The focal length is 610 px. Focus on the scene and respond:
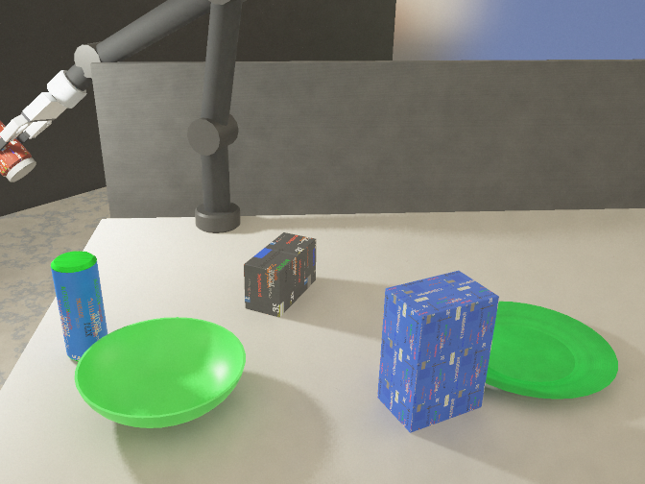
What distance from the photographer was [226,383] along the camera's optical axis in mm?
706

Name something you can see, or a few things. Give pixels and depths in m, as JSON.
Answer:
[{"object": "plate", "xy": [547, 353], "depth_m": 0.801}, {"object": "jar", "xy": [8, 157], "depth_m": 1.258}, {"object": "box", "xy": [435, 348], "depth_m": 0.631}]

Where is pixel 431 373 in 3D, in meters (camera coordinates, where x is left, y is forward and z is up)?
(-0.113, 0.643, -0.136)

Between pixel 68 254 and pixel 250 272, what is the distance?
0.244 meters

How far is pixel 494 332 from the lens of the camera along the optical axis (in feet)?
2.766

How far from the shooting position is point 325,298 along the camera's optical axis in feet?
3.034

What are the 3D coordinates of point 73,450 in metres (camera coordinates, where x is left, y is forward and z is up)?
(0.258, 0.625, -0.216)

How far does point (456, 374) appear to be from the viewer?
66.3cm

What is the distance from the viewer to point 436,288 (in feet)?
2.157

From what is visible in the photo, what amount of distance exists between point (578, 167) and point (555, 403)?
783 millimetres

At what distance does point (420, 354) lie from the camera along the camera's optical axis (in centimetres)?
62.4

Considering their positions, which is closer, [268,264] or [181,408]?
[181,408]

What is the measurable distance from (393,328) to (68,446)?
362mm

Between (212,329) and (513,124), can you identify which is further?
(513,124)

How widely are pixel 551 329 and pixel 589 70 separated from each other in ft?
2.203

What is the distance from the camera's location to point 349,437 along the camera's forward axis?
657 mm

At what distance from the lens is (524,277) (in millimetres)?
1002

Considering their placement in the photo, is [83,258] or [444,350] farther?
[83,258]
